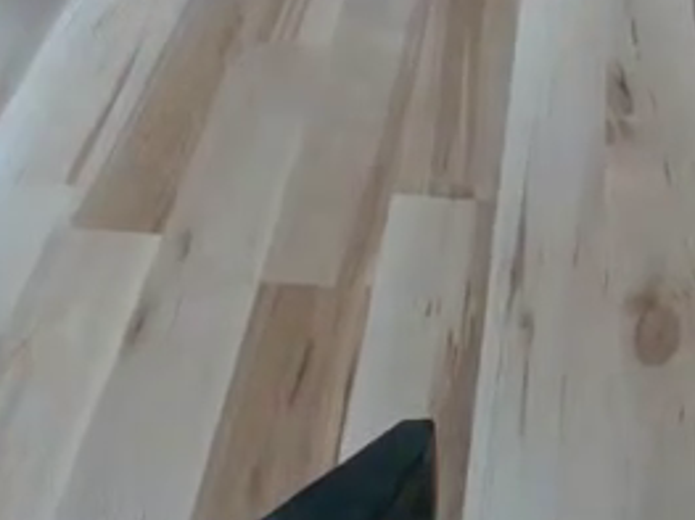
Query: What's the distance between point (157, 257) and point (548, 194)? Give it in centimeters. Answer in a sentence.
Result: The distance separating point (157, 257) and point (548, 194) is roughly 15.8 centimetres.
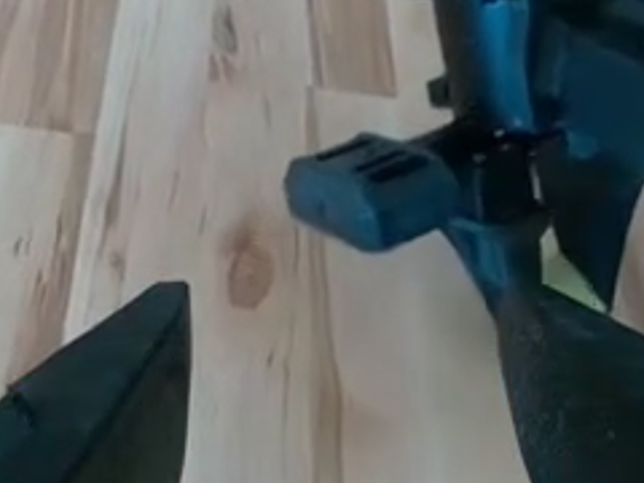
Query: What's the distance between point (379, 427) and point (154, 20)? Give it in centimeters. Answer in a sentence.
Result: The distance separating point (379, 427) and point (154, 20) is roughly 21.1 centimetres.
